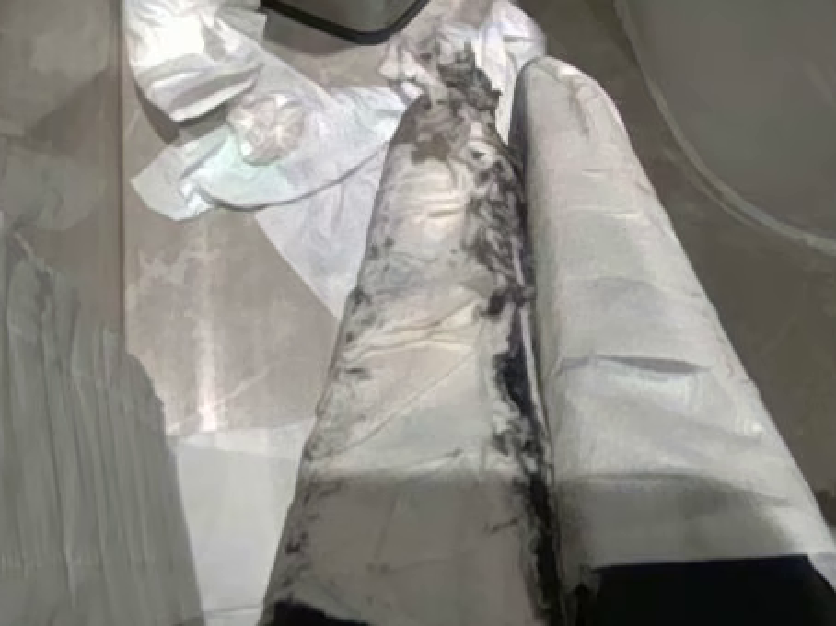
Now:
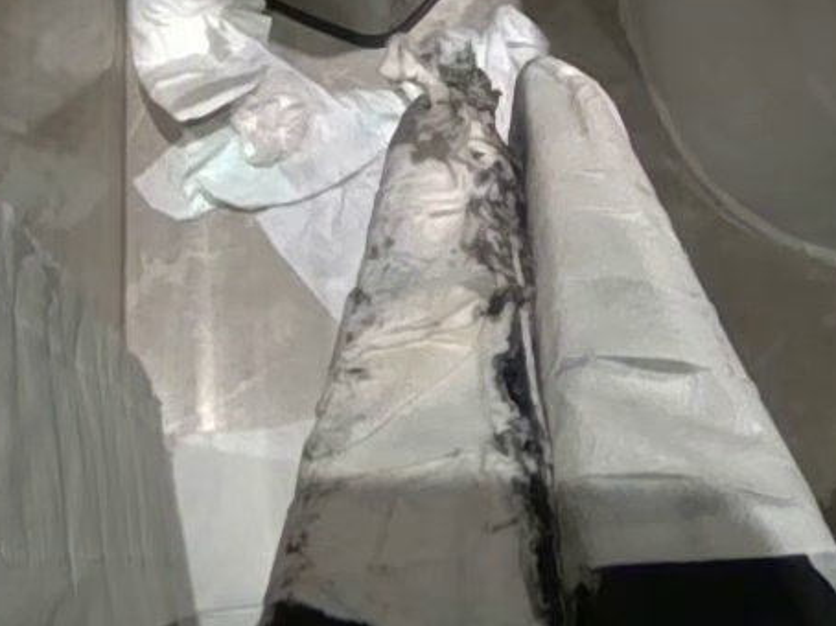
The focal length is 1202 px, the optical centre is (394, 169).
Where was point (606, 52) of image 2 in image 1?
[603, 43]
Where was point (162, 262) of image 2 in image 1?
[161, 262]
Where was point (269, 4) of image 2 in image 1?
[264, 2]
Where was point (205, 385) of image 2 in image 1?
[205, 385]
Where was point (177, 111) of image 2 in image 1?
[173, 111]
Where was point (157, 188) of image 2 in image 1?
[154, 189]
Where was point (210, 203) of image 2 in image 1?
[208, 202]
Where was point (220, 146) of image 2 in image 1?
[216, 145]
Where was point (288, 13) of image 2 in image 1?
[283, 11]
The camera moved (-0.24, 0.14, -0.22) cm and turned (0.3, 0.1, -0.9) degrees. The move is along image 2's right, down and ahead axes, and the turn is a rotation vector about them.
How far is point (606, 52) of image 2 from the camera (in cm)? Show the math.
Same point in image 1: (603, 43)
Lens distortion: small
With the camera's turn undone = (603, 43) rotated by (-0.3, -0.1, 0.9) degrees = (603, 53)
Disparity in x = 603 − 606 = -3 px, too small to triangulate
Estimated depth ≈ 78.8 cm
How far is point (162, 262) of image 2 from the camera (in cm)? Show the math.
Same point in image 1: (161, 262)
Lens distortion: small
With the camera's turn undone = (161, 262) rotated by (-0.3, -0.1, 0.9) degrees = (157, 265)
Disparity in x = 157 − 162 = -5 px, too small to triangulate
Estimated depth ≈ 76.6 cm
